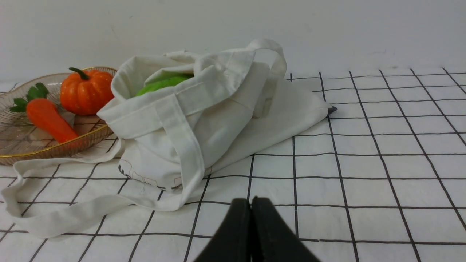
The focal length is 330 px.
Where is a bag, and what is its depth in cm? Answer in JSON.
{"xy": [194, 126], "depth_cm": 34.3}
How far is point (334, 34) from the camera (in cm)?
53.0
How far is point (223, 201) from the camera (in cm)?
34.1
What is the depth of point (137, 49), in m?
0.586
